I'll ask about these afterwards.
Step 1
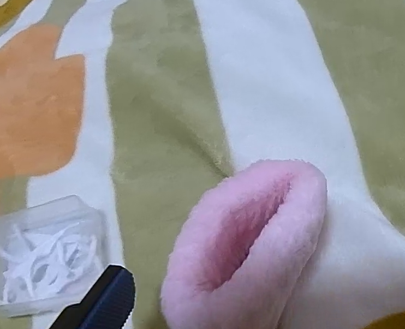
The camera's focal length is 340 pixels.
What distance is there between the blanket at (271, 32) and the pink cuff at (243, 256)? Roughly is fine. Approximately 6 inches
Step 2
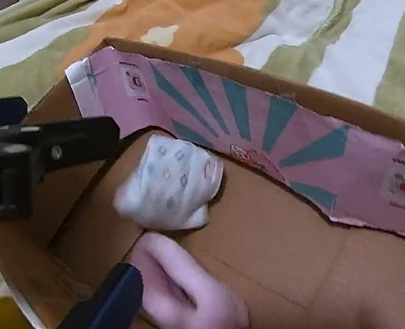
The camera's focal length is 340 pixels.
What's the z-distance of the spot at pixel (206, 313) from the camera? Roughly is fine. Approximately 7 inches
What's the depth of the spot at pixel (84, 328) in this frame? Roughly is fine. Approximately 3 inches
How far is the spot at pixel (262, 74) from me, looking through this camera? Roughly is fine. Approximately 7 inches
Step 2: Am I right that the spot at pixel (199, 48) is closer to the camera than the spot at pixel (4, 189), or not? No
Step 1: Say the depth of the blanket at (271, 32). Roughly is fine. Approximately 8 inches
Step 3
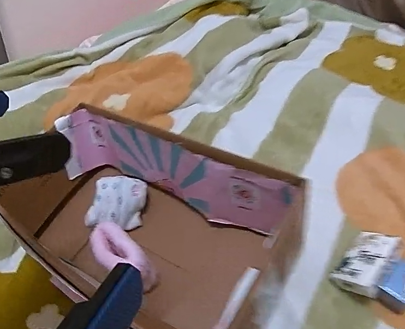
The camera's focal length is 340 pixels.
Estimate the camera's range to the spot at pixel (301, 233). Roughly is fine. Approximately 11 inches
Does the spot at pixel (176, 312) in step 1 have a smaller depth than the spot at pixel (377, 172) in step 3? Yes
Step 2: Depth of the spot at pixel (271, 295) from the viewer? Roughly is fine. Approximately 8 inches
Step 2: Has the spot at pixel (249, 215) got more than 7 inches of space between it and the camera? Yes
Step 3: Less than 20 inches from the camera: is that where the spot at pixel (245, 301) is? Yes
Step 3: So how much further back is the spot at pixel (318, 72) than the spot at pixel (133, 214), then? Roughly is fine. Approximately 7 inches
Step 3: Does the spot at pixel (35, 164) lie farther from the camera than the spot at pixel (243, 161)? No
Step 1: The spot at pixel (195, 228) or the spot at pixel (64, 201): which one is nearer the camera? The spot at pixel (195, 228)
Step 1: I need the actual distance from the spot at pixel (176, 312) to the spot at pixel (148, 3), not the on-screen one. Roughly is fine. Approximately 10 inches
